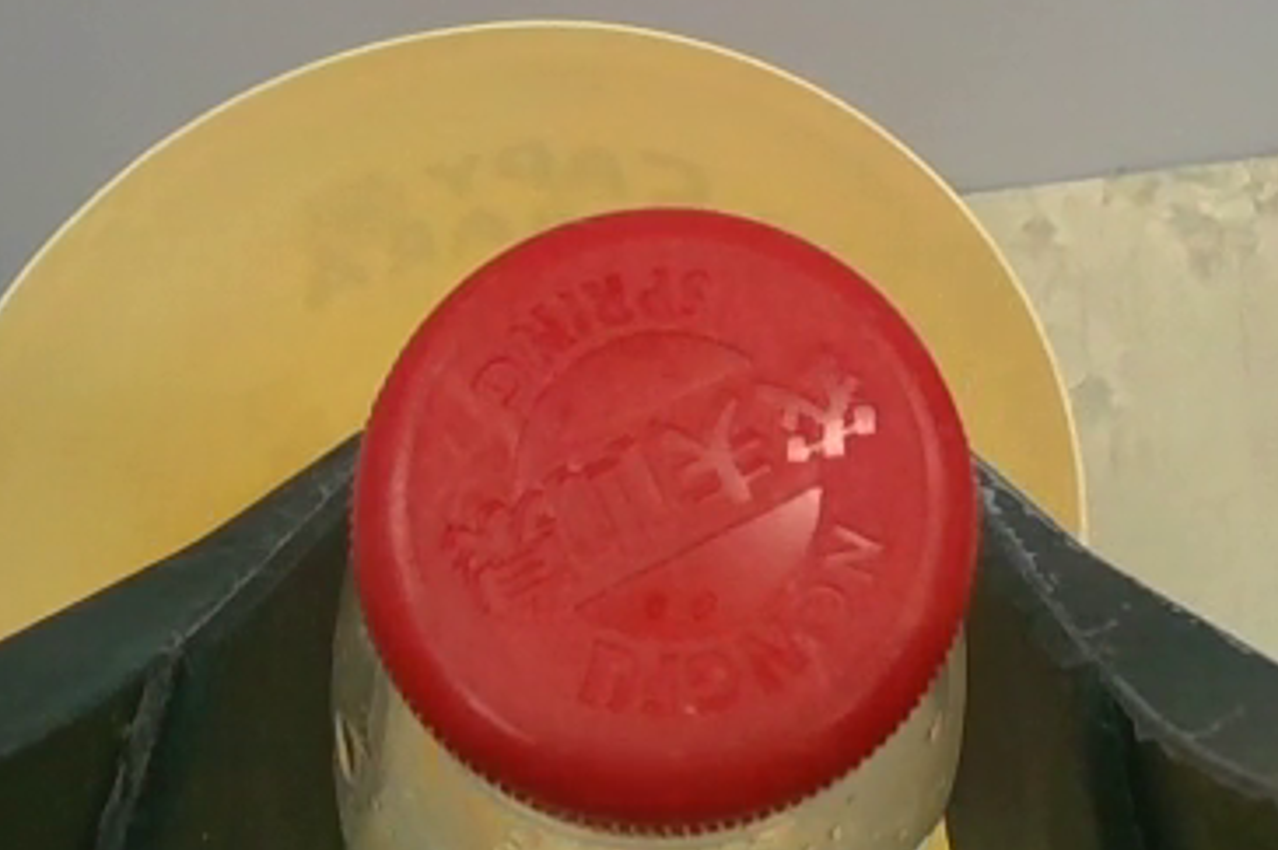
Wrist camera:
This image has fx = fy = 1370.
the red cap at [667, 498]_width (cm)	4.5
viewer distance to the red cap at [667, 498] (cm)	9.7
